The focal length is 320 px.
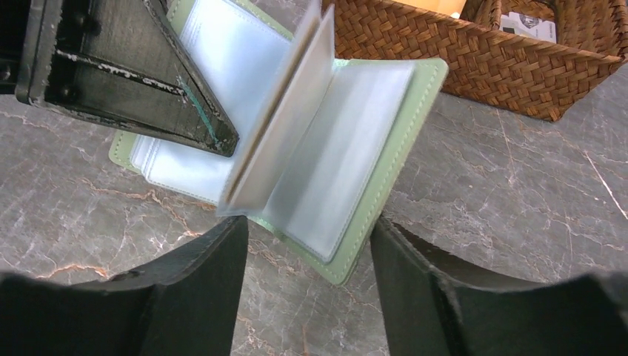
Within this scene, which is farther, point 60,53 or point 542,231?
point 542,231

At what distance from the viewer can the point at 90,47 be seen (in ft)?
0.45

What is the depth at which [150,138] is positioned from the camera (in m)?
0.15

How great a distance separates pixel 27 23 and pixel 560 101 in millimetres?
381

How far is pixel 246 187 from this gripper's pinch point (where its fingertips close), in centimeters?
3.2

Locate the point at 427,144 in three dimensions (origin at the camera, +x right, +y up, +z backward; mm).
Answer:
(107, 32, -297)

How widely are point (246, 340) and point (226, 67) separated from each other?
0.18 m

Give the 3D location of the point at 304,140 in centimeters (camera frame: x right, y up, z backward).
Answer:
(-0.4, 1.9, -15.7)

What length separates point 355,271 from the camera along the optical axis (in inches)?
9.59

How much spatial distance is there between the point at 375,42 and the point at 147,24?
0.703 ft

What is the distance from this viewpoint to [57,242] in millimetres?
239

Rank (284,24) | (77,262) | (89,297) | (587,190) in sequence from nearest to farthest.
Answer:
1. (89,297)
2. (77,262)
3. (587,190)
4. (284,24)

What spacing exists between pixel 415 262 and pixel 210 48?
12.9cm

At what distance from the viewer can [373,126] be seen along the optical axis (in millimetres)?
131

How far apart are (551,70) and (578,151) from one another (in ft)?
0.30

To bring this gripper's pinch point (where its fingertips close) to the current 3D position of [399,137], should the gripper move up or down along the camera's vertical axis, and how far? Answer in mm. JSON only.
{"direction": "up", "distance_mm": 33}

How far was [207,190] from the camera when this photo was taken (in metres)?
0.16

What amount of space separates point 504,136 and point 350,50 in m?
0.17

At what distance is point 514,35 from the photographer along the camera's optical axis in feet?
0.83

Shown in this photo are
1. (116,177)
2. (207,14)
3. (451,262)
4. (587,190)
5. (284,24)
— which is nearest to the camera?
(451,262)

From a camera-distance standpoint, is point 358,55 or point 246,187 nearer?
point 246,187

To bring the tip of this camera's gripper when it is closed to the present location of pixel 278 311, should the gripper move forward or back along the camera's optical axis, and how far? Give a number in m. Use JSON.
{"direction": "forward", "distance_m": 0.079}

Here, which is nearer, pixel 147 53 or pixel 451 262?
pixel 451 262

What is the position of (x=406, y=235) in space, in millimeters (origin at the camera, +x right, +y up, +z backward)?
(32, -19, -109)

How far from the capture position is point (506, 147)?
0.988 ft

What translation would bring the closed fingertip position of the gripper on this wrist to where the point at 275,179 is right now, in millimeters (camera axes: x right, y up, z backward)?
(-17, 16, -9)

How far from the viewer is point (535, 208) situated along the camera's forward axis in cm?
27.6
